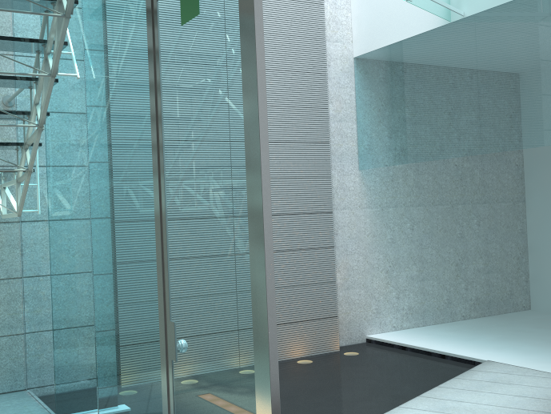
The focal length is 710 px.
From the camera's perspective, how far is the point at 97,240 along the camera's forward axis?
136 inches

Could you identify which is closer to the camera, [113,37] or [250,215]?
[250,215]

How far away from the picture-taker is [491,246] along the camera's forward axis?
757 centimetres

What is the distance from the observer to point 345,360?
5.91m

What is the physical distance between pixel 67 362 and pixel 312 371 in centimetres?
214

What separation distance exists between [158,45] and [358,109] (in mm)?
4246

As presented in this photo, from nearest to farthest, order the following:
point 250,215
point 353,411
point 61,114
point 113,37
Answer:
1. point 250,215
2. point 113,37
3. point 61,114
4. point 353,411

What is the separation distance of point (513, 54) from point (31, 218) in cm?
356

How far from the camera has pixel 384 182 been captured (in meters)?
6.88

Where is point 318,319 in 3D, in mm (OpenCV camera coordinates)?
(380, 990, 6222)

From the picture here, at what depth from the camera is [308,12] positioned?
628 centimetres

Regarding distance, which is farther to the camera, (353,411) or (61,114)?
(353,411)

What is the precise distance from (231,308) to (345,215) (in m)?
4.53

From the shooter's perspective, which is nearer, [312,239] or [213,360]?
[213,360]

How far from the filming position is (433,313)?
7138 mm

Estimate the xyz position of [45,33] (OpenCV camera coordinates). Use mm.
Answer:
(-1381, -1042, 4289)

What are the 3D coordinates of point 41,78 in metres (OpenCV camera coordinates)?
(-1.19, -0.65, 3.65)

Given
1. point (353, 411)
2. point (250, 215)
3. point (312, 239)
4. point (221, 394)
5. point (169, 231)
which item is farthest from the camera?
point (312, 239)

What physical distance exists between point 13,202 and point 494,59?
3514mm

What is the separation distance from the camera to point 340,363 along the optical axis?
228 inches

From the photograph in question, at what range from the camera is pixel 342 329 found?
6576mm

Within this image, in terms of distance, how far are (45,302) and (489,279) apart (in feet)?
15.8

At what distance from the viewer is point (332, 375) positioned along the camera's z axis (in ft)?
17.7
